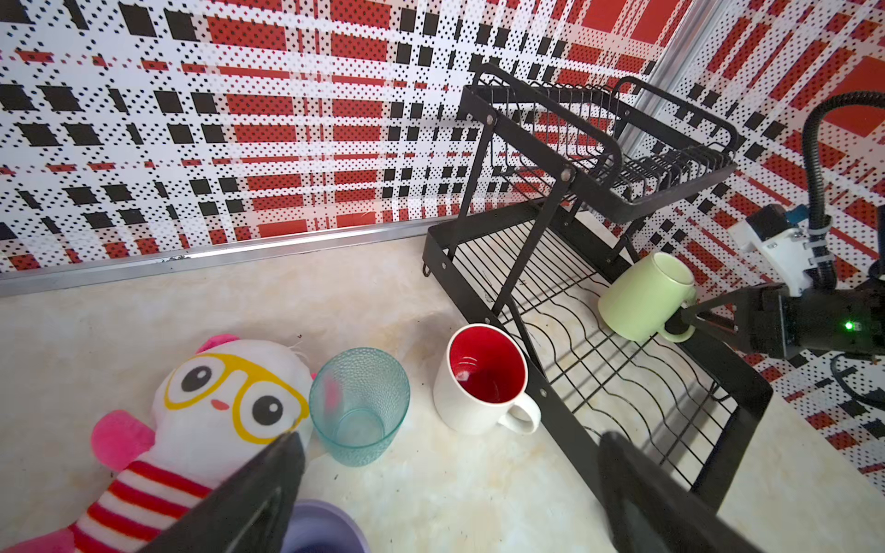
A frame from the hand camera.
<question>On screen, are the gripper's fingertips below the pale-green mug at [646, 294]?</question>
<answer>yes</answer>
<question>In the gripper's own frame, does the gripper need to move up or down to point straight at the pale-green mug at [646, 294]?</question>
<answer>down</answer>
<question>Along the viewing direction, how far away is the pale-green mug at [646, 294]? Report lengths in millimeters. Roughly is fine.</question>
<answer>413 mm</answer>
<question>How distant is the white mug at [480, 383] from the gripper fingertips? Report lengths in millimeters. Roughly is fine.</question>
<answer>287 mm</answer>
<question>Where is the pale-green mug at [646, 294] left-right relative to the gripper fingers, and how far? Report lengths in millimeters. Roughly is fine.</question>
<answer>266 mm right</answer>
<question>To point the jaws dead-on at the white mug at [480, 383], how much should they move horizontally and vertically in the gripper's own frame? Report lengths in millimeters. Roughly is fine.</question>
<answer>40 mm right / 189 mm down</answer>
